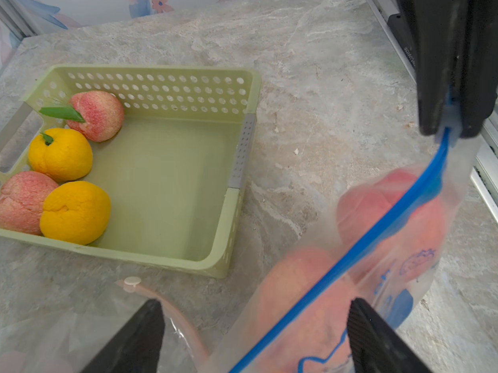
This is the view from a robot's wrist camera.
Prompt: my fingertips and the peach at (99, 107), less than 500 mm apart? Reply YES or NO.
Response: YES

